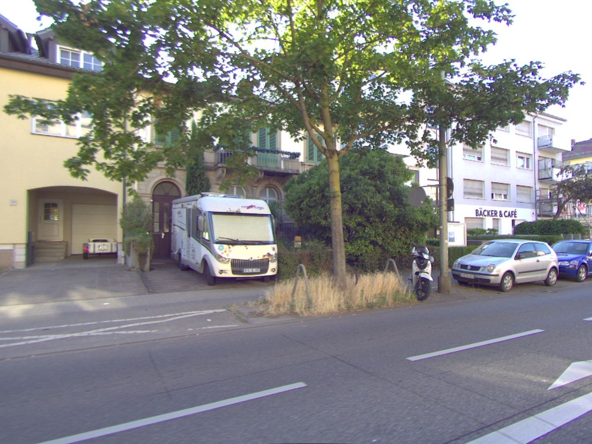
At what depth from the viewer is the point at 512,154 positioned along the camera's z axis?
30250 mm

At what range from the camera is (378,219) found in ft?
45.6

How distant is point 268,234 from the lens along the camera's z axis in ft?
39.1

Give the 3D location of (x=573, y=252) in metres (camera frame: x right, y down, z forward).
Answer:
(10.06, 1.07, 12.69)

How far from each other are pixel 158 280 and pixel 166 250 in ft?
20.7

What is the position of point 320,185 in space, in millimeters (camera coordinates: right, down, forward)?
(986, -1373, 14165)

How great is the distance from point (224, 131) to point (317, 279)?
3.94 metres

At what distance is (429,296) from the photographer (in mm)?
9093

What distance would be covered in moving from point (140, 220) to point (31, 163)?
4.60m

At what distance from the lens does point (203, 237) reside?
37.3ft

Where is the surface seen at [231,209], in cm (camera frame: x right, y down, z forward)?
(-201, -38, 1155)

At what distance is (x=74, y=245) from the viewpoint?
67.2 feet

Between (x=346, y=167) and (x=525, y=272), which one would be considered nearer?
(x=525, y=272)

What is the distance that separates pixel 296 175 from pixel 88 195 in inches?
482

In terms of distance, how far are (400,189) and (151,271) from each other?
30.9 ft

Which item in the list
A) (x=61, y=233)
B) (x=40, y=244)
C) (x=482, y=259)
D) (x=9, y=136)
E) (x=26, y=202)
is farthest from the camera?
(x=61, y=233)

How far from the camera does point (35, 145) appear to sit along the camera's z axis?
1489 centimetres

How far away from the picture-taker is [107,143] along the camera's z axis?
7.30 m

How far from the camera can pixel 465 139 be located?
955 cm

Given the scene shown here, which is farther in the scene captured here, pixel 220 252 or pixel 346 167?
pixel 346 167

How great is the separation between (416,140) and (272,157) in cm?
1029

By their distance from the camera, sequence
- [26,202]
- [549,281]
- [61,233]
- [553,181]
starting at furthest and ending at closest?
[553,181] > [61,233] > [26,202] > [549,281]

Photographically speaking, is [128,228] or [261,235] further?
[128,228]
